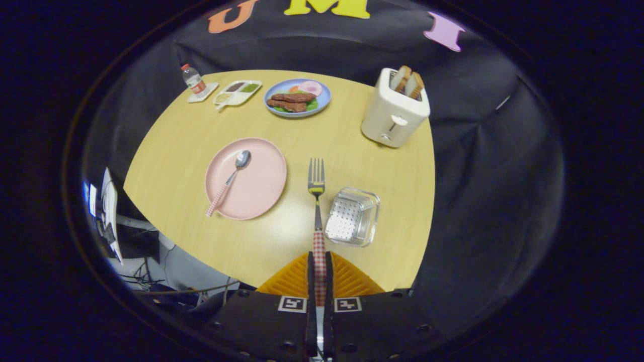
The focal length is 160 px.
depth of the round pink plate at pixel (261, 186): 0.333 metres
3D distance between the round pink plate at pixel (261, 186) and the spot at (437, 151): 0.973 metres
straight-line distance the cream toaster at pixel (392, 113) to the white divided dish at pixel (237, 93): 0.494 metres
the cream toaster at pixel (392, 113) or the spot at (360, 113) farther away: The spot at (360, 113)
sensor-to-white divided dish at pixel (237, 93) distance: 0.402 metres
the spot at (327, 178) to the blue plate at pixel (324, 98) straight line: 0.290 metres
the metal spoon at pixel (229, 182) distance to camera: 0.320 metres
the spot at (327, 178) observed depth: 0.362 metres
